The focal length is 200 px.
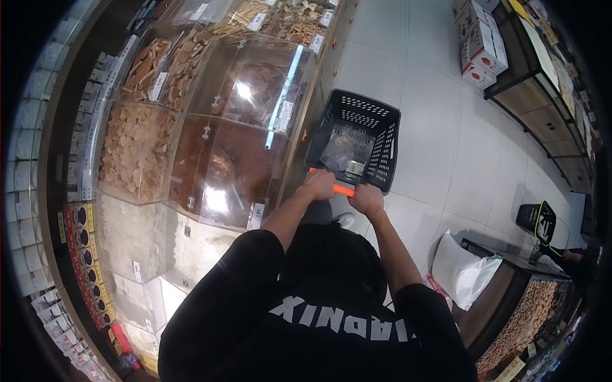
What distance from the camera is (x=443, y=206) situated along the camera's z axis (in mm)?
1329

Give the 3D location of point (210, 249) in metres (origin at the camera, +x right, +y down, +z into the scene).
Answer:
(-0.394, 0.217, 0.688)

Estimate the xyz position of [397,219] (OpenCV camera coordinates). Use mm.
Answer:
(691, 201, 1443)

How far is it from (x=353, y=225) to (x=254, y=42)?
4.026ft

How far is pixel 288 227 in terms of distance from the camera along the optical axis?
1.379ft

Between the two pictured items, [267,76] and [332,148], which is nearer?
[267,76]

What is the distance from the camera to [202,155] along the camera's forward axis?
552 mm

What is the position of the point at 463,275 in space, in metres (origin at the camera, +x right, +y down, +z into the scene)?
(1.074, 0.565, 0.975)

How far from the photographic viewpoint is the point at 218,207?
0.593 metres

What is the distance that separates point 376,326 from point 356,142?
47.36 inches

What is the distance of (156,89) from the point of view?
0.419 metres

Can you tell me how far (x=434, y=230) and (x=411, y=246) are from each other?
235 millimetres

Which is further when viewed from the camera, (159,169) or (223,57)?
(223,57)

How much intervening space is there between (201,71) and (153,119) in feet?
0.853

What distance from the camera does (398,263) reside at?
393 mm

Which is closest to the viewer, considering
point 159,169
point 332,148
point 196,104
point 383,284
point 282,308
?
point 282,308

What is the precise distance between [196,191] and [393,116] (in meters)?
0.950

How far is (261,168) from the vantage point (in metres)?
0.603

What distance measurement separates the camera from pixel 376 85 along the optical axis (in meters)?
1.372

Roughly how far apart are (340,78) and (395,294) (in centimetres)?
159.7

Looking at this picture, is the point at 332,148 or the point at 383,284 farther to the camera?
the point at 332,148

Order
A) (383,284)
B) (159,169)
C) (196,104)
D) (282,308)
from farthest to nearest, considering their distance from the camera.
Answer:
1. (196,104)
2. (159,169)
3. (383,284)
4. (282,308)

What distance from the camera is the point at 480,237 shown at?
4.585 feet
